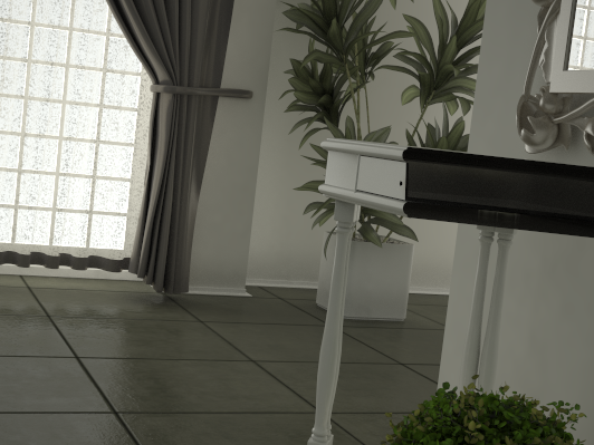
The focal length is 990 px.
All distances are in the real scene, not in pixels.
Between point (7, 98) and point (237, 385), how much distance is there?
1.85 metres

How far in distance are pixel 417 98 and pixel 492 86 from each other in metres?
3.09

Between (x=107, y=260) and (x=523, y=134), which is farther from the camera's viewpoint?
(x=107, y=260)

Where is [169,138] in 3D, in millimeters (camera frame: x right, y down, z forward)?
(-543, -356, 4161)

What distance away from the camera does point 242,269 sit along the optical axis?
472 cm

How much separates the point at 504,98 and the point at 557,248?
385mm

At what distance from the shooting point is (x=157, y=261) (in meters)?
4.19

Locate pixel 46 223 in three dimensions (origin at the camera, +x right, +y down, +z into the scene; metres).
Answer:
(-1.11, 0.01, 4.30)

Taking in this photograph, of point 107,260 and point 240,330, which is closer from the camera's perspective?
point 240,330

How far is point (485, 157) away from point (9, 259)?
2838 mm

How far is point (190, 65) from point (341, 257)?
2640 mm

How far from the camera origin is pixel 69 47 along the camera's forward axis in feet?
13.9

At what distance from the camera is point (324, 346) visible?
1.77m

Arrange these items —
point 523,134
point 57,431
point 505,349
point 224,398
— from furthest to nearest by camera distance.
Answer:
point 224,398, point 57,431, point 505,349, point 523,134

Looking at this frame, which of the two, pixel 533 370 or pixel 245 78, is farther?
pixel 245 78

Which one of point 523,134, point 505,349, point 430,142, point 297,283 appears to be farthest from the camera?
point 297,283

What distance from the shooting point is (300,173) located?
510cm

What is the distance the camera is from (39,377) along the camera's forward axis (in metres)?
2.90

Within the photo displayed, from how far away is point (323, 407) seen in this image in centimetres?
178

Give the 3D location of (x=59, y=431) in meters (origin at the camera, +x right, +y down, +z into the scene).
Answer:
(-0.59, 0.52, 2.45)

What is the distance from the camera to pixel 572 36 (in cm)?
189

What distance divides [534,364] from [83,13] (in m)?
2.82

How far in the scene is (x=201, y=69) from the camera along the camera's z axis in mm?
4257
